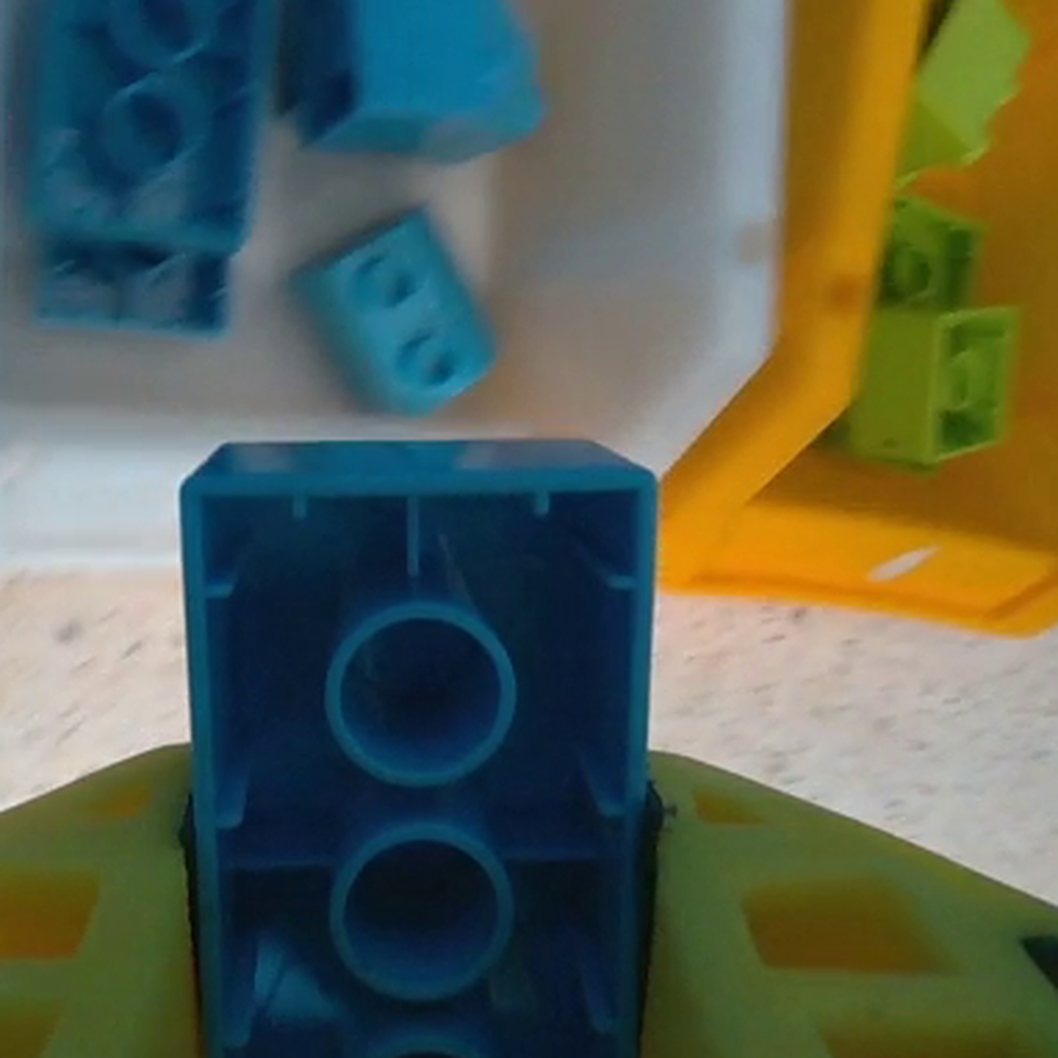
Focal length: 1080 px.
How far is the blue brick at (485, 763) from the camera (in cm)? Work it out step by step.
True span ~ 3.1 cm
Endpoints: (195, 763), (643, 763)
Span in pixels = 643 - 195 = 448 px
Depth = focal length * true span / span in pixels = 1080 * 3.1 / 448 = 7.5 cm
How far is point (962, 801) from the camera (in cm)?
28.9
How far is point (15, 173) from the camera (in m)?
0.166
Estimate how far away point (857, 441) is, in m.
0.237
